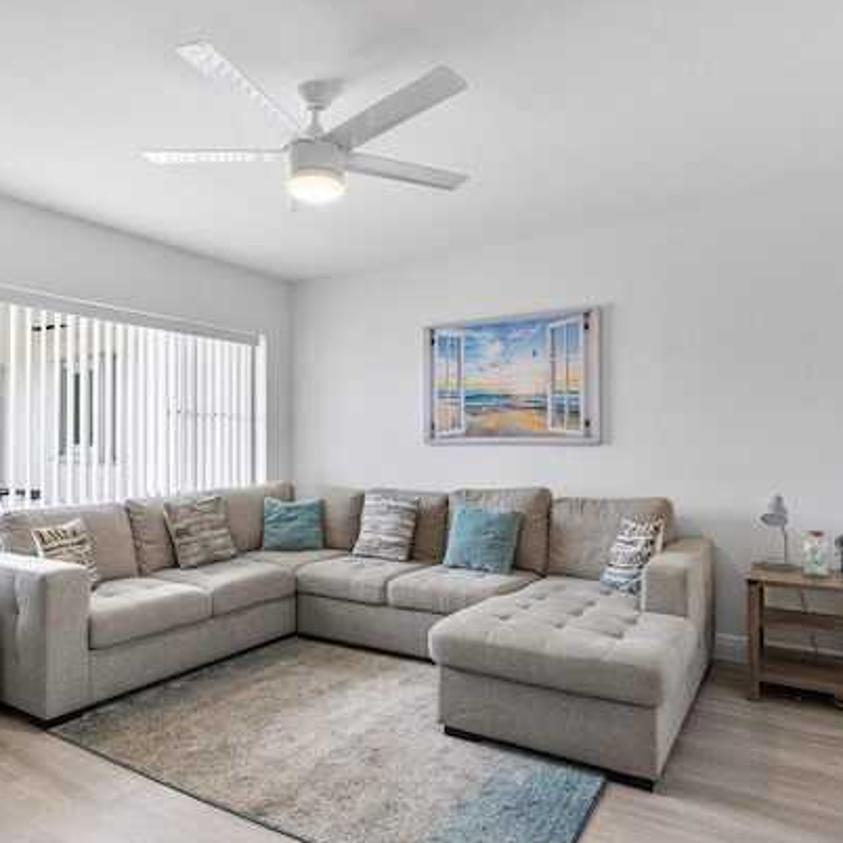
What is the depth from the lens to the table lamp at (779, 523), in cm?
344.1
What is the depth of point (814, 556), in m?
3.258
